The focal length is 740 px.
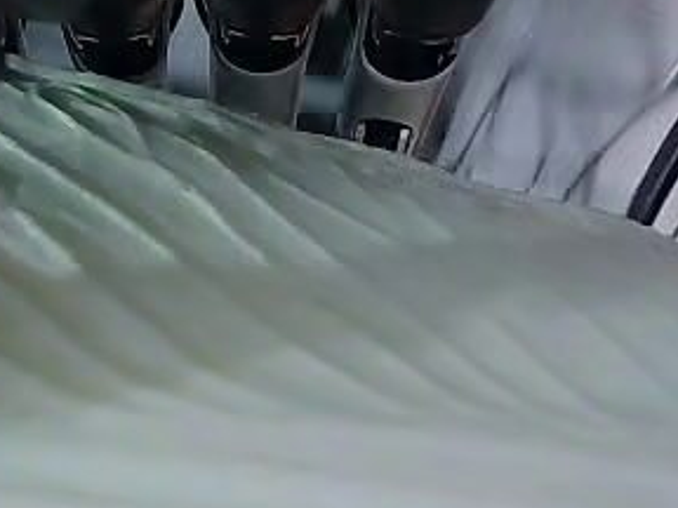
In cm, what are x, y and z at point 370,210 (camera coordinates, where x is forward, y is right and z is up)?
(10.5, 0.4, 0.5)

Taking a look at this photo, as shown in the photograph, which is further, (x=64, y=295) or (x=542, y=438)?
(x=542, y=438)

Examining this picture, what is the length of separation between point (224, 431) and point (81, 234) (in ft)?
0.10

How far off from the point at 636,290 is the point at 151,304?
0.07 metres

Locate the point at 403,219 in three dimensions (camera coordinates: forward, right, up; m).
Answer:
(0.107, 0.008, 0.004)

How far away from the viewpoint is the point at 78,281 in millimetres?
86

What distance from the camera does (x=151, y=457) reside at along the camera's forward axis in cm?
8.5

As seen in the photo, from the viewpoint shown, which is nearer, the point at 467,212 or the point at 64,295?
the point at 64,295

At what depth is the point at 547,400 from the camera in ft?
0.35

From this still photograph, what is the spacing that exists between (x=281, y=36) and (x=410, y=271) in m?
0.03

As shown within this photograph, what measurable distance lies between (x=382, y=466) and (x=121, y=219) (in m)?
0.05

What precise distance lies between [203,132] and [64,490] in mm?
51

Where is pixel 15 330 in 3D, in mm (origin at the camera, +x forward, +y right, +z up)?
(81, -37, -8)

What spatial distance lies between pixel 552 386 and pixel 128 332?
0.06 meters

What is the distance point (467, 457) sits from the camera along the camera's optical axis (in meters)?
0.10

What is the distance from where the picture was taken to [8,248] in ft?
0.28

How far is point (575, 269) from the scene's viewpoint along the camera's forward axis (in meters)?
0.12

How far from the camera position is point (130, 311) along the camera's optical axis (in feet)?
0.28

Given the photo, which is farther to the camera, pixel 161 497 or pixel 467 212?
pixel 467 212

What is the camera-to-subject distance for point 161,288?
8.9cm

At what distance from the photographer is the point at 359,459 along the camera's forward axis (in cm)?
9.5
